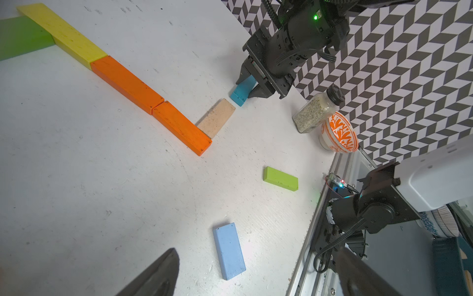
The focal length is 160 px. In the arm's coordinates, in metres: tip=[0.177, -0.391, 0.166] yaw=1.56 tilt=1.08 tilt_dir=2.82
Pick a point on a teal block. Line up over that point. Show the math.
Teal block: at (240, 95)
Where the gripper would land: (191, 255)
Gap right in the image ≈ 0.049 m
Gap up in the image ≈ 0.269 m
Image right, in the arm's axes = (cos(yaw), sin(yaw)) = (cos(1.56), sin(1.56)) = (0.011, 1.000)
Image up, in the arm's axes = (-sin(yaw), cos(yaw)) = (-1.000, 0.011)
Move = gap right × image right + gap up × image up = 0.049 × (0.011, 1.000) + 0.269 × (-1.000, 0.011) = (-0.268, 0.052) m
New position = tip + move = (0.177, -0.391) + (-0.268, 0.052) = (-0.091, -0.339) m
Length of the move = √((-0.268)² + 0.052²) = 0.273 m
Lined up before the move (within 0.02 m)? 0.273 ≥ 0.02, so no
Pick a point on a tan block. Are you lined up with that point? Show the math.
Tan block: at (217, 121)
Where the gripper would land: (191, 255)
Gap right in the image ≈ 0.008 m
Gap up in the image ≈ 0.189 m
Image right, in the arm's axes = (cos(yaw), sin(yaw)) = (cos(1.56), sin(1.56)) = (0.011, 1.000)
Image up, in the arm's axes = (-sin(yaw), cos(yaw)) = (-1.000, 0.011)
Move = gap right × image right + gap up × image up = 0.008 × (0.011, 1.000) + 0.189 × (-1.000, 0.011) = (-0.189, 0.010) m
New position = tip + move = (0.177, -0.391) + (-0.189, 0.010) = (-0.012, -0.381) m
Length of the move = √((-0.189)² + 0.010²) = 0.189 m
Lined up (within 0.02 m)? 0.189 ≥ 0.02, so no
